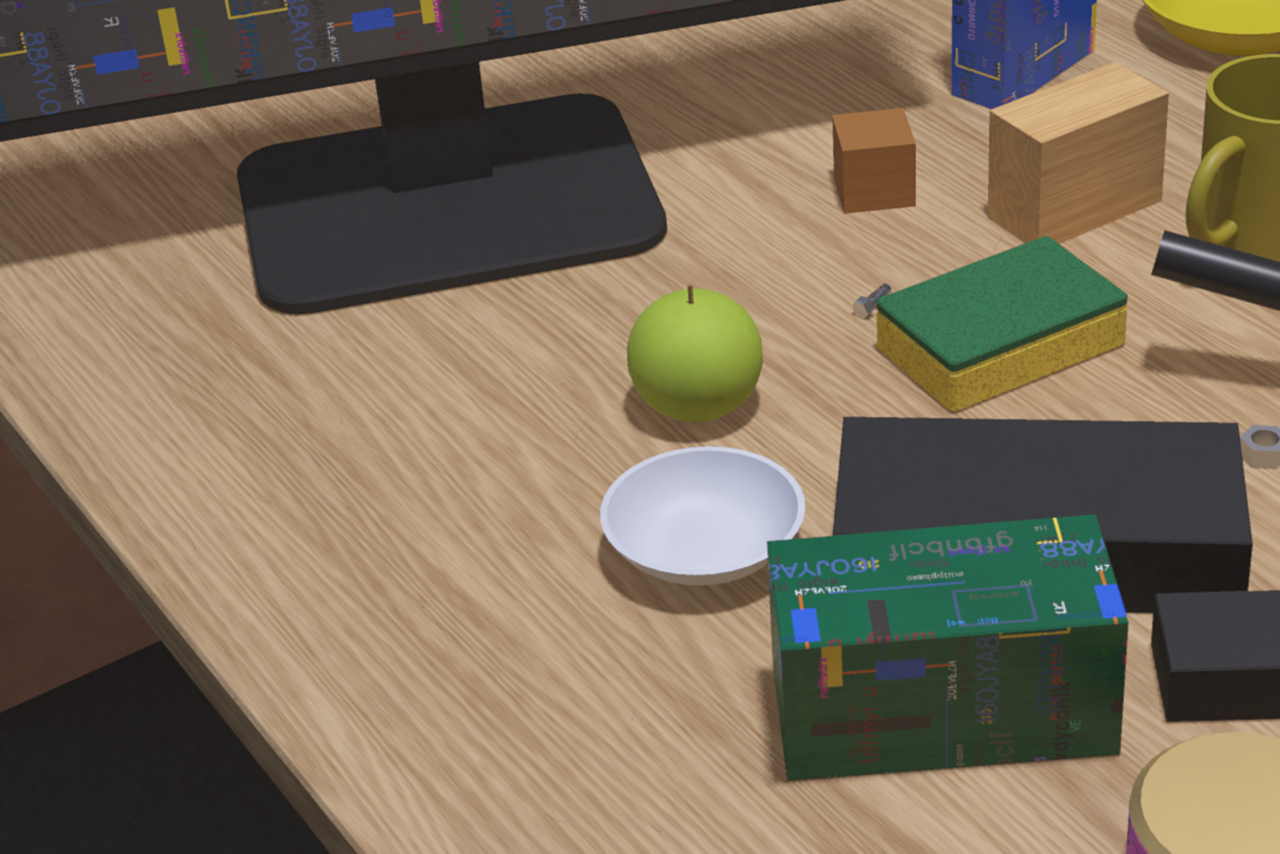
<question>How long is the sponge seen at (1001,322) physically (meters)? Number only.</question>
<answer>0.112</answer>
